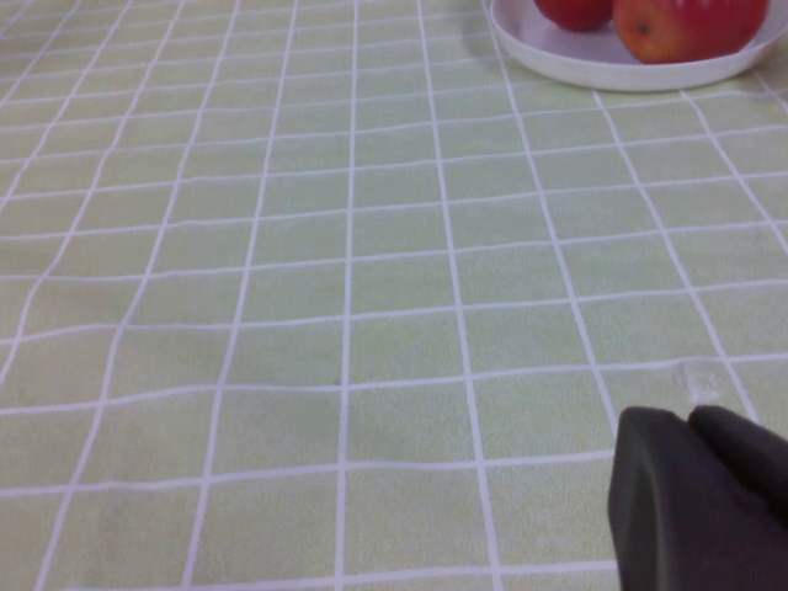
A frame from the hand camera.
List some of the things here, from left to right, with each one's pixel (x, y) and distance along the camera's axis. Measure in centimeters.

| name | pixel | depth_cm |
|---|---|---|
| white plate | [597, 59] | 46.1 |
| red apple | [653, 31] | 41.2 |

